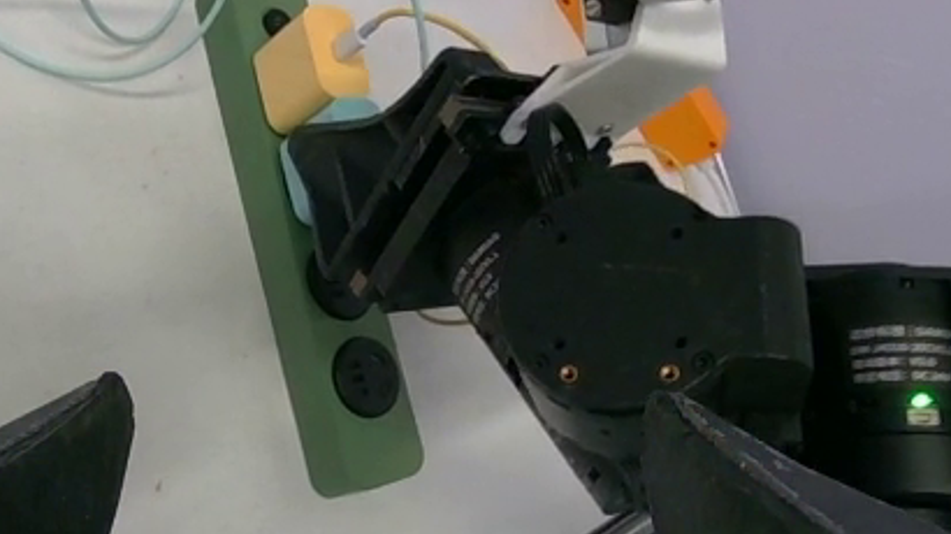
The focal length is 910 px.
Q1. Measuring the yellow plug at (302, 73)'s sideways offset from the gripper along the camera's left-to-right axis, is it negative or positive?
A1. negative

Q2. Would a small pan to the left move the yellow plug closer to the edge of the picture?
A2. no

